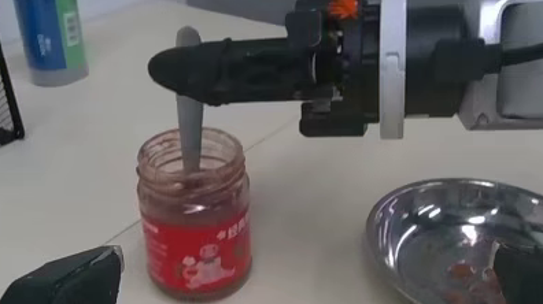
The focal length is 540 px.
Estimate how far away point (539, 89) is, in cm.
19.9
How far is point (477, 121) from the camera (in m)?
0.21
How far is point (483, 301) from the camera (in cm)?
28.9
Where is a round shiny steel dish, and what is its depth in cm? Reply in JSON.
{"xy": [483, 252], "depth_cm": 32.0}
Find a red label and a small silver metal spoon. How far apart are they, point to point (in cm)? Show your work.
Red label: at (196, 255), depth ≈ 26.6 cm
Small silver metal spoon: at (191, 121), depth ≈ 25.9 cm
Gap in the image plane ≈ 6.5 cm
Depth gap = 26.6 − 25.9 = 0.7 cm
Distance = √(gap in the image plane² + depth gap²) = √(6.5² + 0.7²) = 6.5 cm
